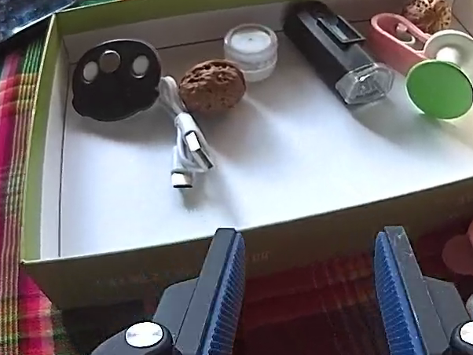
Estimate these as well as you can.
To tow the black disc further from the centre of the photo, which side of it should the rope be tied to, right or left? Left.
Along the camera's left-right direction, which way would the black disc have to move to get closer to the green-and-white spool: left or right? Right.
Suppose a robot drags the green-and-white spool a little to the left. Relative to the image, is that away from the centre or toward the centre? Toward the centre.
